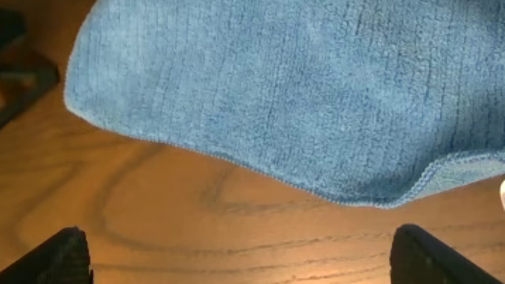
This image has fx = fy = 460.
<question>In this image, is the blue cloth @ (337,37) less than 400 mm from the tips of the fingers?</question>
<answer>yes</answer>
